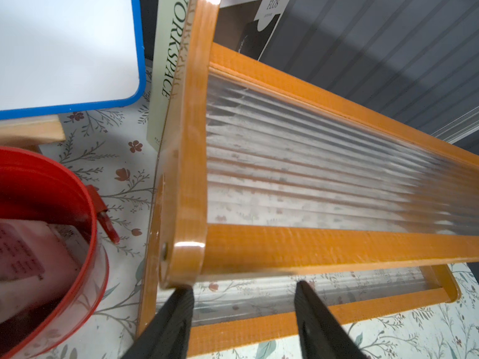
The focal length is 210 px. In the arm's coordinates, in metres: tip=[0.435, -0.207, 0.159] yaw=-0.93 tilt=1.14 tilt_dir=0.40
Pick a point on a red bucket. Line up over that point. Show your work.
Red bucket: pixel (1, 182)
Going straight down, the gripper lands at: (242, 290)
Gap right in the picture ≈ -0.129 m
Gap up in the picture ≈ 0.053 m
Picture right, in the arm's axes = (cos(yaw), sin(yaw)) = (cos(-0.93), sin(-0.93)) = (0.598, -0.802)
Picture up, in the arm's axes = (-sin(yaw), cos(yaw)) = (0.802, 0.598)
Move = gap right × picture right + gap up × picture up = -0.129 × (0.598, -0.802) + 0.053 × (0.802, 0.598) = (-0.035, 0.135) m
New position = tip + move = (0.435, -0.207) + (-0.035, 0.135) = (0.400, -0.072) m
Distance to move = √((-0.035)² + 0.135²) = 0.139 m
Lined up before the move (within 0.02 m)? 0.139 ≥ 0.02, so no
